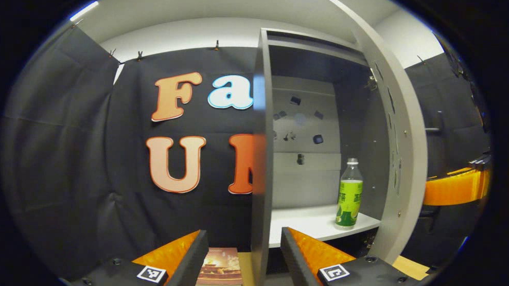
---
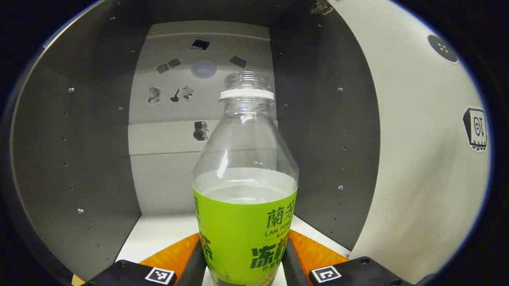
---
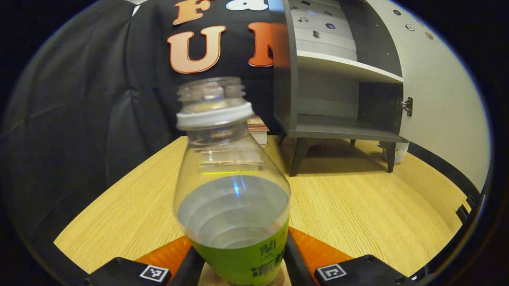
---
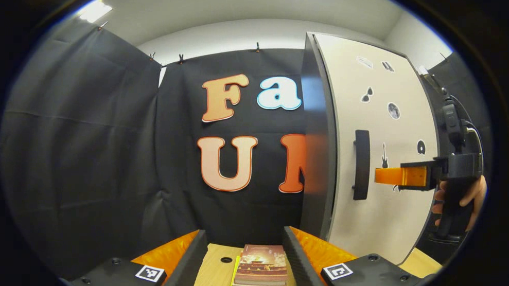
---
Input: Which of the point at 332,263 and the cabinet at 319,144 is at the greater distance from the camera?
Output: The cabinet at 319,144.
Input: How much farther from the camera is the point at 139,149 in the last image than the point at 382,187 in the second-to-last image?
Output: 361mm.
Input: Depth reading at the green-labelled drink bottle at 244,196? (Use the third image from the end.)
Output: 76mm.
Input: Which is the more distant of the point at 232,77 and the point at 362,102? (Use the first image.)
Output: The point at 232,77.
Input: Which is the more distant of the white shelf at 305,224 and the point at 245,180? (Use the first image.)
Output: The point at 245,180.
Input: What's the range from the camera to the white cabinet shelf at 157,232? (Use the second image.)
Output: 223mm.
